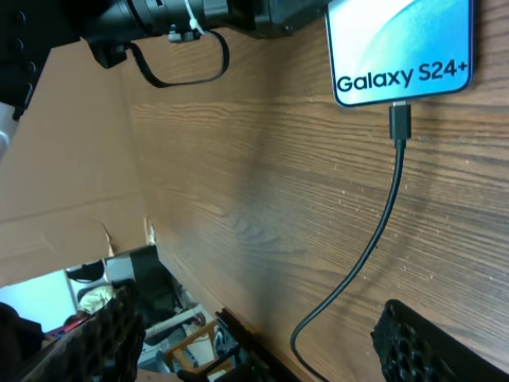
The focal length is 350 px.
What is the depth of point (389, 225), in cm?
27.3
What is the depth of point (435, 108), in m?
0.220
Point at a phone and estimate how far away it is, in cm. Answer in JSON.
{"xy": [400, 40], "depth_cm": 19.1}
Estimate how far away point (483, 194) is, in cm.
20.9
